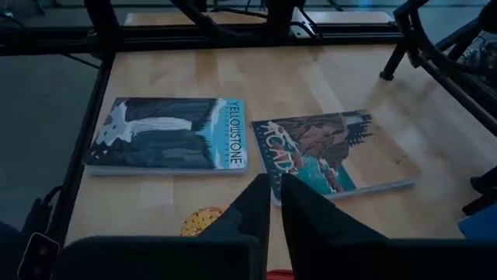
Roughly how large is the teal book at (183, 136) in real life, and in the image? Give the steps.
True size ≈ 21.9 cm
Opposite edges: (96, 136), (245, 136)
Apparent size = 245 - 96 = 149 px
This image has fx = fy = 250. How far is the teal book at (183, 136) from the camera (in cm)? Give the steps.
Depth = focal length * true size / apparent size = 250 * 21.9 / 149 = 36.7 cm
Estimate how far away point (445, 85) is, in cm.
41.7
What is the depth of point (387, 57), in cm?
60.8
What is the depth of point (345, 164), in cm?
38.0
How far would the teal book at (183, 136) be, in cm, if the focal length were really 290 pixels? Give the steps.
Depth = focal length * true size / apparent size = 290 * 21.9 / 149 = 42.6 cm
